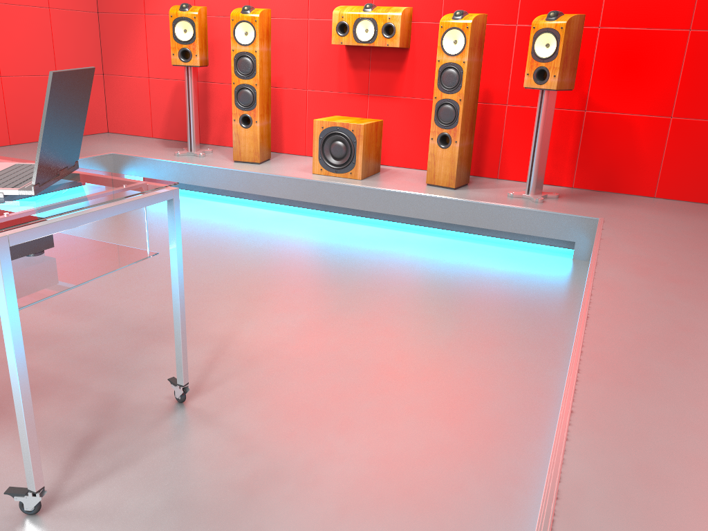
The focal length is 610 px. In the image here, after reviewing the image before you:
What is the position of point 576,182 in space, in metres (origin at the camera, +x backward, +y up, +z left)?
(-4.07, 0.55, -1.48)

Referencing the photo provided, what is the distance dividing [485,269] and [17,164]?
7.32 feet

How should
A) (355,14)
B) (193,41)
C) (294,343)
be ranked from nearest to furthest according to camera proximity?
(294,343) → (355,14) → (193,41)

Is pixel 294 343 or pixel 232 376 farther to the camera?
pixel 294 343

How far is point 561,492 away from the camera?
1201 millimetres

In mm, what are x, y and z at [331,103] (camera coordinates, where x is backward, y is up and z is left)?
(-4593, 1215, 168)

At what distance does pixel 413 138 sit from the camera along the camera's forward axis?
4421mm

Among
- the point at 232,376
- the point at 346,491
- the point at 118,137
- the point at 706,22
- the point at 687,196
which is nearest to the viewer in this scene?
the point at 346,491

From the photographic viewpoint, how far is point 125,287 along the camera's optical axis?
2.74 meters

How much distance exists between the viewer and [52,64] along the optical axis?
4.87 metres

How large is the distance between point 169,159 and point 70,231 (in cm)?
112

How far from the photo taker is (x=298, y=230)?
3731 mm

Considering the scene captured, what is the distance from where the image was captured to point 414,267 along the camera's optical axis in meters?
3.18

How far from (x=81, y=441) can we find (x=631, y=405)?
1.45 m

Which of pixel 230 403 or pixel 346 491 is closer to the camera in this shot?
pixel 346 491

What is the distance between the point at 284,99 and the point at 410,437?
3.53m

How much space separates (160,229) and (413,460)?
2.47m

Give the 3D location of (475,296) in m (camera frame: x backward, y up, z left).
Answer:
(-2.83, -0.15, -0.56)

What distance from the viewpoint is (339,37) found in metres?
4.18

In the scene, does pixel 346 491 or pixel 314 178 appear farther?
pixel 314 178

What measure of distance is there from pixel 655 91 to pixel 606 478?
3188mm

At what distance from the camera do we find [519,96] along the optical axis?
406cm

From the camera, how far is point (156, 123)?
5.28 m
